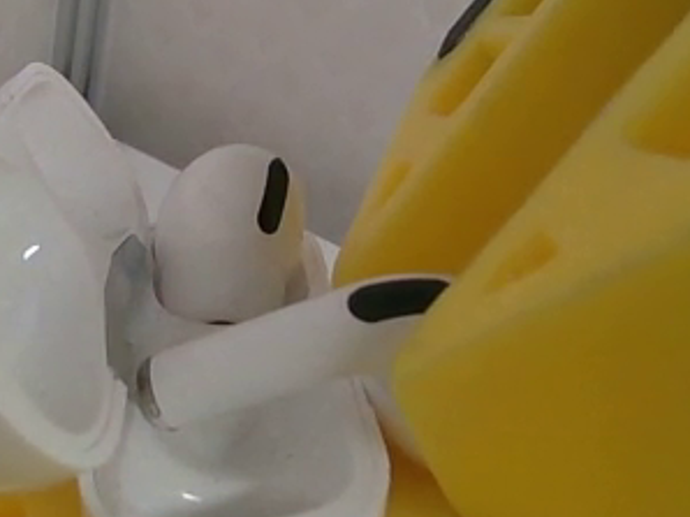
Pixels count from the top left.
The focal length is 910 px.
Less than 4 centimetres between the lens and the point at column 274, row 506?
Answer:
nope
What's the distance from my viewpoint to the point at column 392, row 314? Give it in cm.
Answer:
Along the camera's viewing axis, the point at column 392, row 314 is 7.0 centimetres out.
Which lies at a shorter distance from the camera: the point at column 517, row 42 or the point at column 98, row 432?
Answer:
Of the point at column 98, row 432 and the point at column 517, row 42, the one nearer the lens is the point at column 98, row 432.
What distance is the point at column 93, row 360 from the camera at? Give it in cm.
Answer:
Along the camera's viewing axis, the point at column 93, row 360 is 6.6 centimetres out.
